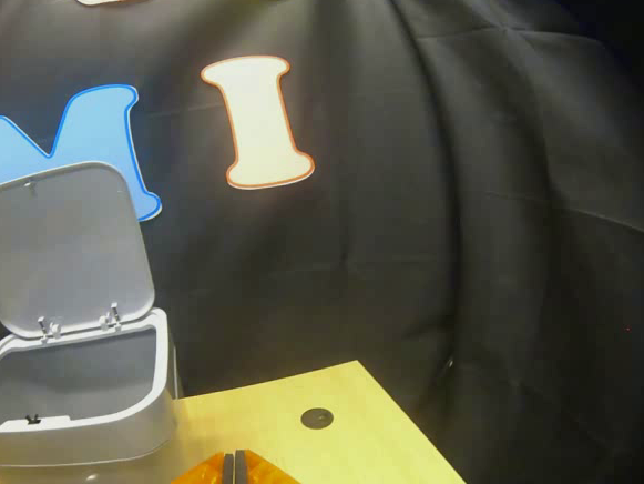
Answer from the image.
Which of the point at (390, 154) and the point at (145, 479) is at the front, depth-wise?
the point at (145, 479)
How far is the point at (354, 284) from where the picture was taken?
74.1cm
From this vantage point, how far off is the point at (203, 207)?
60.5cm
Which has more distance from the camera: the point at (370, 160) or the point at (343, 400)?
the point at (370, 160)
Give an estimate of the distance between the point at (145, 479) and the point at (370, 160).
69.4cm
